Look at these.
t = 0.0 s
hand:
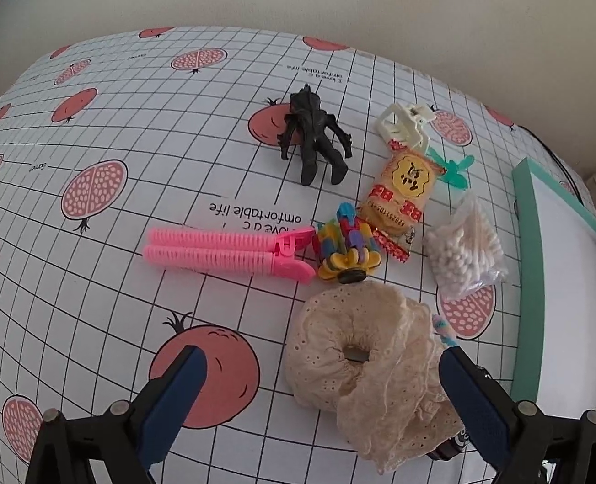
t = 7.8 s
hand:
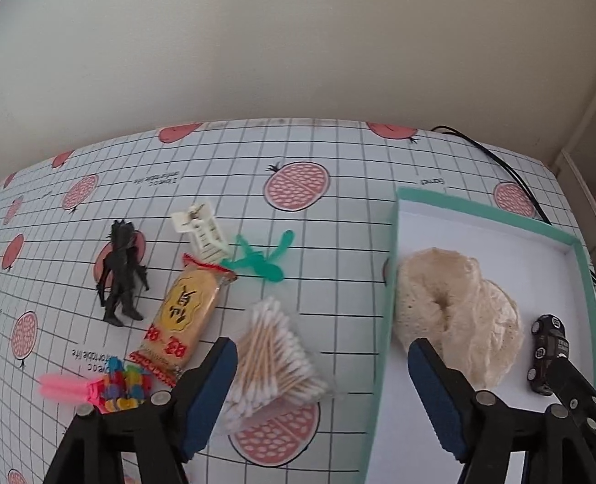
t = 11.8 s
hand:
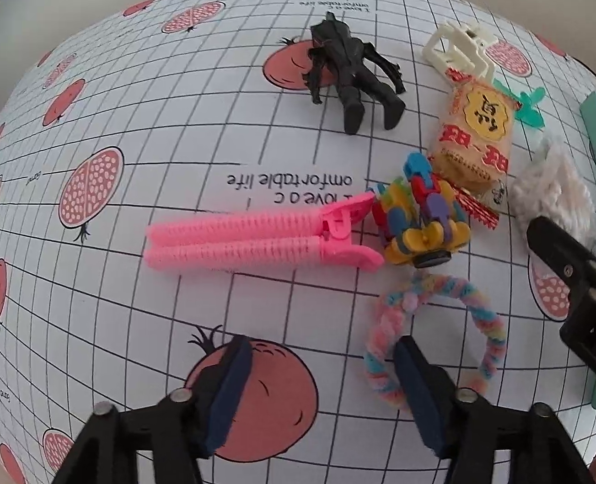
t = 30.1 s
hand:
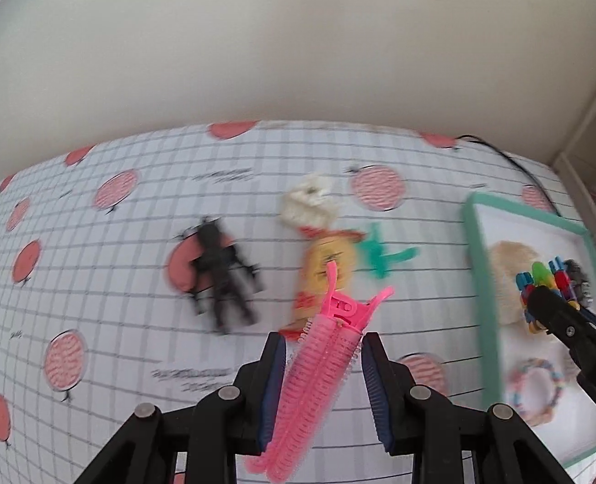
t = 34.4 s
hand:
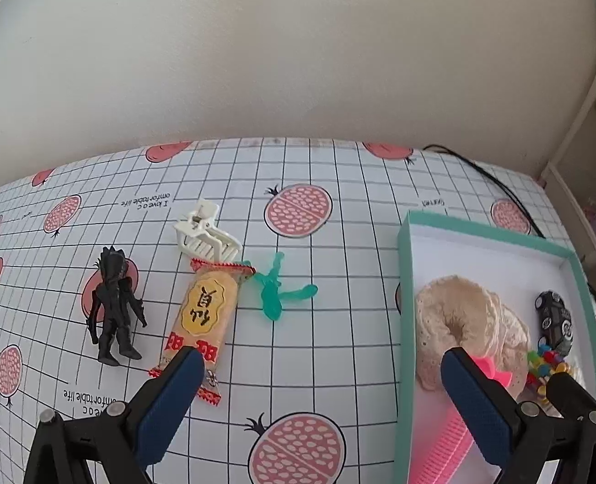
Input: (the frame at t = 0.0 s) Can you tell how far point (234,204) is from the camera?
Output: Somewhere near 198 millimetres.
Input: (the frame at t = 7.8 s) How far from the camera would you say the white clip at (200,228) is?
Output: It's 226 millimetres away.
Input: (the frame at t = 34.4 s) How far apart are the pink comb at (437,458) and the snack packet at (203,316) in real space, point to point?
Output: About 180 millimetres, straight-line.
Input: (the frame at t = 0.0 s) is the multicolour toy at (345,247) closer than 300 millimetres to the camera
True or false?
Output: True.
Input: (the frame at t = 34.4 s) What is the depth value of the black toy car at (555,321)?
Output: Looks like 164 millimetres.
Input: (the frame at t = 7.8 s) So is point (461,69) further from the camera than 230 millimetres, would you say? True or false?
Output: True.
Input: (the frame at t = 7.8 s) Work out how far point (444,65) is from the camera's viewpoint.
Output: 294 millimetres, roughly.
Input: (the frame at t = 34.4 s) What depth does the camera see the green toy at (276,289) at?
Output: It's 210 millimetres away.
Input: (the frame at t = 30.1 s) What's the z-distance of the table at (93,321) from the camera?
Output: Maybe 213 millimetres.
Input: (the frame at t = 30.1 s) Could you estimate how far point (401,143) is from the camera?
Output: Depth: 349 millimetres.
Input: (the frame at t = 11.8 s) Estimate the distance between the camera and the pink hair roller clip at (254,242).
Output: About 118 millimetres from the camera.
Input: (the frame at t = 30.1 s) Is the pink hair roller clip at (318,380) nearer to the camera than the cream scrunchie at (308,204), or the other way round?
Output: I'd say the pink hair roller clip.
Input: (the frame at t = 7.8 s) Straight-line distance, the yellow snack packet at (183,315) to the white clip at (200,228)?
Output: Estimated: 77 millimetres.
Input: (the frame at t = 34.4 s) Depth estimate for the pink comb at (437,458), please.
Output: It's roughly 120 millimetres from the lens.
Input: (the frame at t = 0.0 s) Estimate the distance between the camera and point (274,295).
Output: 174 millimetres.
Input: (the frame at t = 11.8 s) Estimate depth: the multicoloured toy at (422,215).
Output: Roughly 101 millimetres from the viewpoint.
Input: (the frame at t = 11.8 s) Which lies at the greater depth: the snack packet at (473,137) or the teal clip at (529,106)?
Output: That would be the teal clip.
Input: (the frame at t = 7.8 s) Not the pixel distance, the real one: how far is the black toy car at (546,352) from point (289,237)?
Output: approx 248 millimetres
